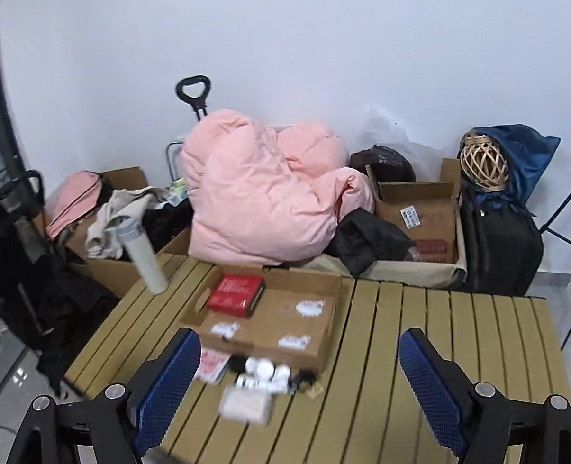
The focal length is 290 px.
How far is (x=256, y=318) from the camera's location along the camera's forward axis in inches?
25.48

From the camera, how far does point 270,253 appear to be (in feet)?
2.40

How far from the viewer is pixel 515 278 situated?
71.3cm

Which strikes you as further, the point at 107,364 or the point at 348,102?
the point at 348,102

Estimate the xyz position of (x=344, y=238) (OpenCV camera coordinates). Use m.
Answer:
(0.152, 0.015, 0.748)

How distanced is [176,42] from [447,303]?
1.38 metres

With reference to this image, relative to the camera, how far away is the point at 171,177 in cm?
141.5

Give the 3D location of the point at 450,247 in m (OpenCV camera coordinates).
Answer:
(0.470, 0.037, 0.735)

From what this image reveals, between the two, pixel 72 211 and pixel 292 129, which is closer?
pixel 292 129

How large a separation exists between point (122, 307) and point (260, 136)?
25.76 inches

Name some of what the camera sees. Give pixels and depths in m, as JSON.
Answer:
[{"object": "black bag", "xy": [502, 242], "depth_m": 0.687}, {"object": "white packet", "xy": [245, 404], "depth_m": 0.438}]

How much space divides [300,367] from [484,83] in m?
1.06

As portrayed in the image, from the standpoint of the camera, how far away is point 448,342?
0.51 metres

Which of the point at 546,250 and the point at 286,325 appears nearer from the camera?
the point at 286,325

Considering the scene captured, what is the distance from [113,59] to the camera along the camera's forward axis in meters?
1.12

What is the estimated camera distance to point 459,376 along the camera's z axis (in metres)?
0.07

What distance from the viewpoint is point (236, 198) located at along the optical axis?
728 millimetres

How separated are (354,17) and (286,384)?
3.607 feet
